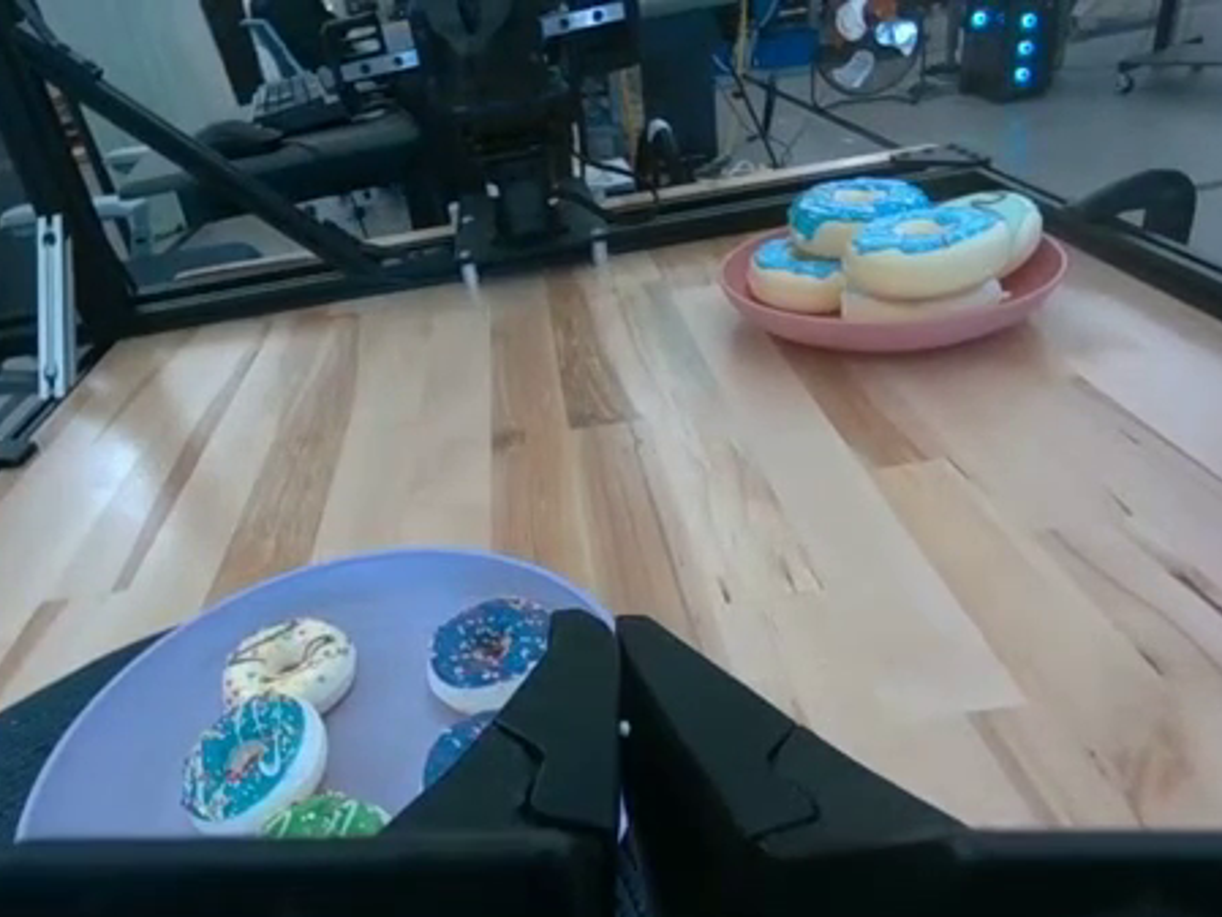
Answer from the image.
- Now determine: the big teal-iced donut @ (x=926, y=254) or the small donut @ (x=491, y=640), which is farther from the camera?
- The big teal-iced donut is further.
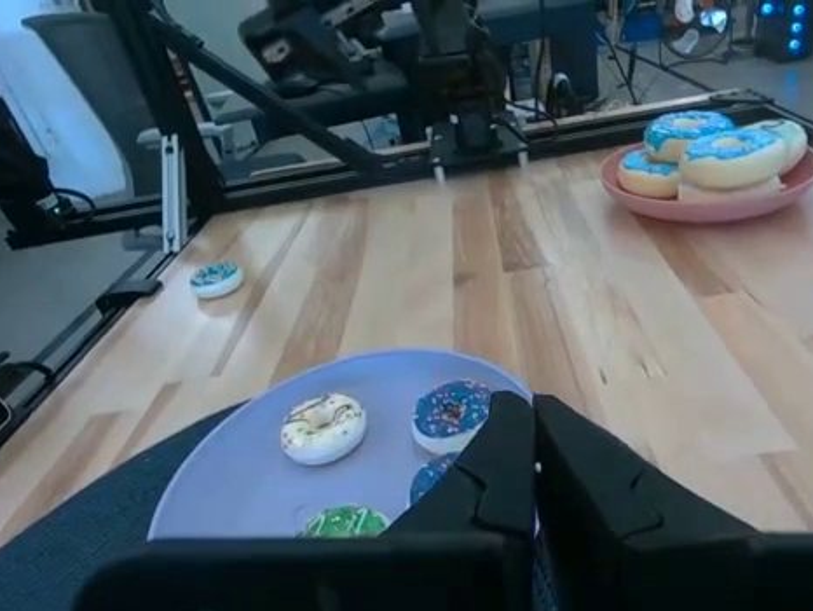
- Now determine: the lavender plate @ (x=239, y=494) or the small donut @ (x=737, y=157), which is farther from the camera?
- The small donut is further.
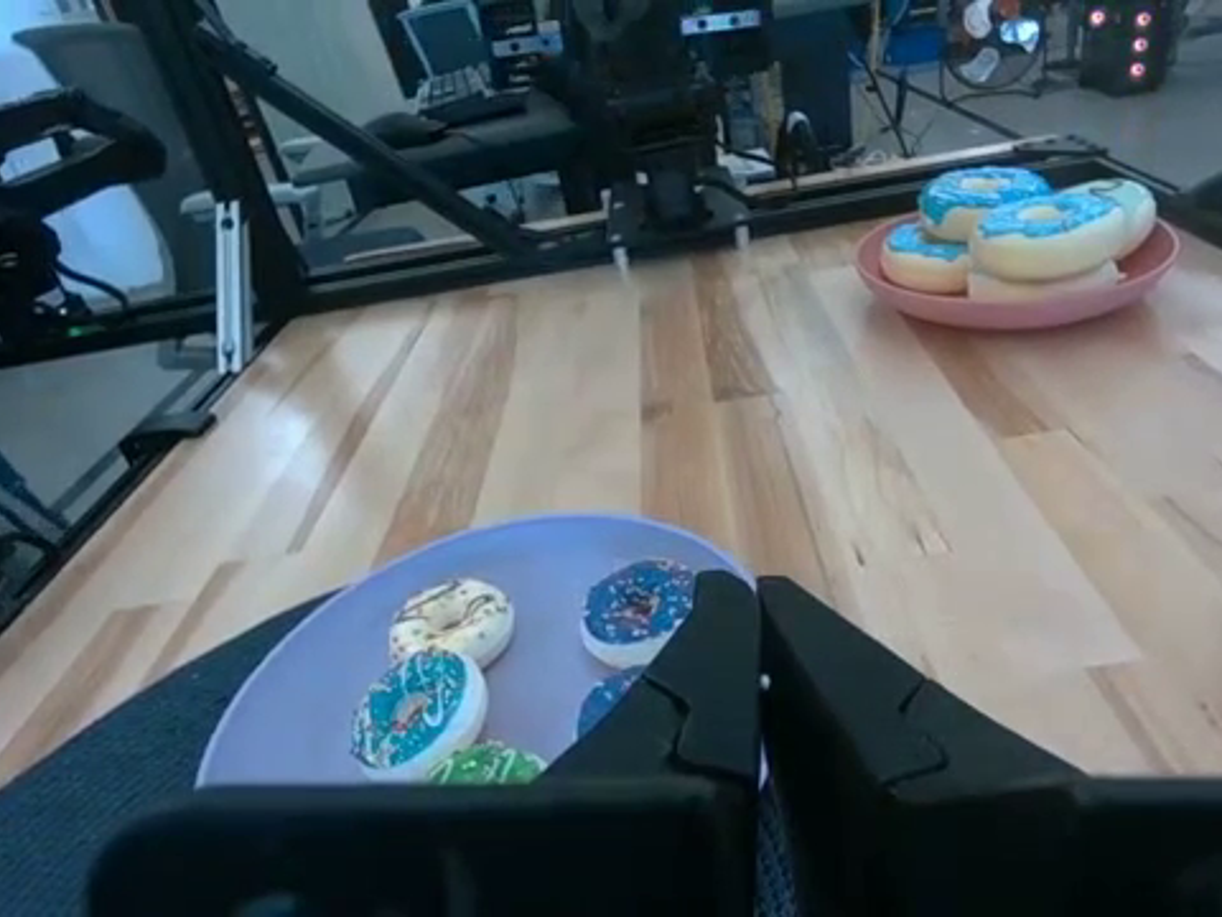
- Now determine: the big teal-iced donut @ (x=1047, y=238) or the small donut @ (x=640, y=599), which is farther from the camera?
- The big teal-iced donut is further.
